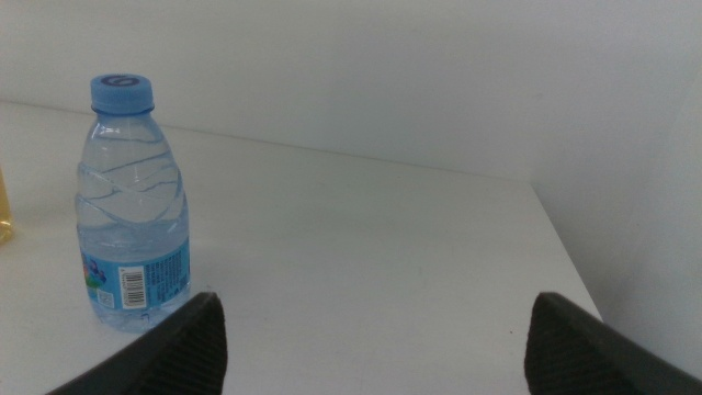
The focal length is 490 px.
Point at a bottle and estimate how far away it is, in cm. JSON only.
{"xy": [129, 196], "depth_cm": 28.9}
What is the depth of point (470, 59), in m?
0.582
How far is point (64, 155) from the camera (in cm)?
54.1
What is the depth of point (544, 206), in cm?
66.6
